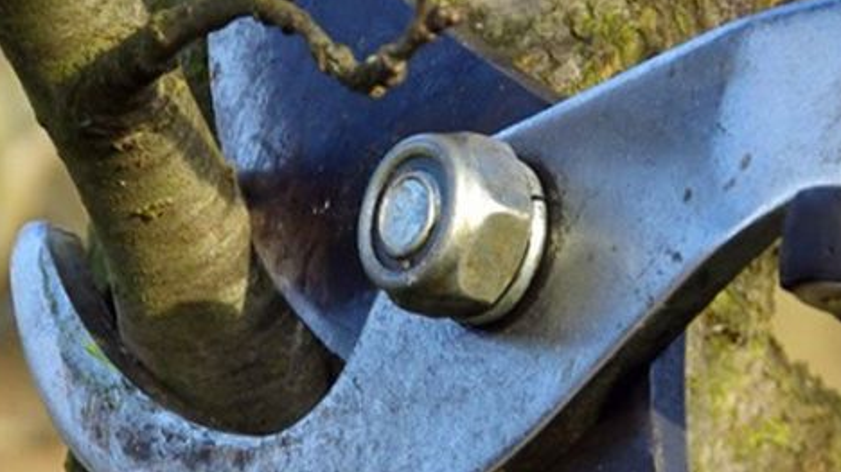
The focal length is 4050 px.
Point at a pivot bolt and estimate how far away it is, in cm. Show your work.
Location: (451, 228)
Edge pixels: (392, 149), (514, 305)
Apparent size = sqrt((514 - 392)^2 + (305 - 149)^2) = 198 px
Real size: about 2.9 cm
Depth = focal length * real size / apparent size = 4050 * 2.9 / 198 = 59.3 cm
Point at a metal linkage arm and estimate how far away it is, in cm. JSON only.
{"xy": [579, 316], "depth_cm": 58.8}
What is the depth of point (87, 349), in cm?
63.6
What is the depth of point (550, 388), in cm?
59.0
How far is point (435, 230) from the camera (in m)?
0.59
